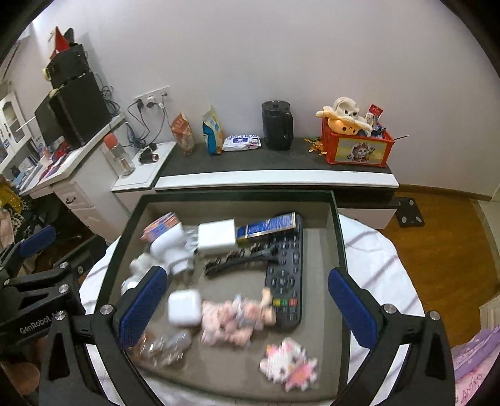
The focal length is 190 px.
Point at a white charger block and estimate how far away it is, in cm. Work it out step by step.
Pixel: (216, 237)
Edge pixels: (197, 240), (235, 235)
Span in pixels = sqrt((235 - 197)^2 + (240 - 235)^2) = 38 px
Actual span: about 5.1 cm
Distance from the camera = focal length * actual span / span in pixels = 190 * 5.1 / 38 = 25.5 cm
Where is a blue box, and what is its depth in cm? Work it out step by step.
Pixel: (267, 226)
Edge pixels: (236, 234), (296, 219)
Span in pixels = sqrt((296 - 236)^2 + (234 - 219)^2) = 62 px
Actual span: about 7.9 cm
Distance from the camera = focal length * actual span / span in pixels = 190 * 7.9 / 62 = 24.2 cm
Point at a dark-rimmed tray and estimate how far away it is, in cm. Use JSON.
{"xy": [336, 219], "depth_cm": 20.5}
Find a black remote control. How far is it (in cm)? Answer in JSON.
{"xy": [286, 269], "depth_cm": 21.4}
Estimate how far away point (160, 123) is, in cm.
95.8
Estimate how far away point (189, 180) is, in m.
0.863
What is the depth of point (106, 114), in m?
0.784
